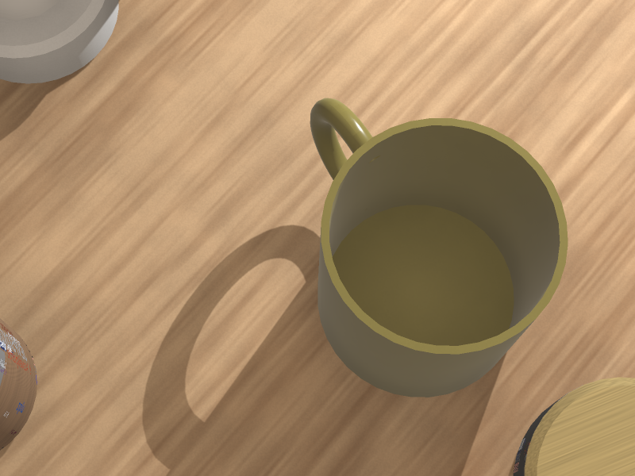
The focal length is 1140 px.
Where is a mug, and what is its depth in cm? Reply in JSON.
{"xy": [432, 248], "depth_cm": 51.3}
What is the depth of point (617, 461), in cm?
45.6
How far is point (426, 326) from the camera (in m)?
0.503
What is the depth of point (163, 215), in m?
0.520
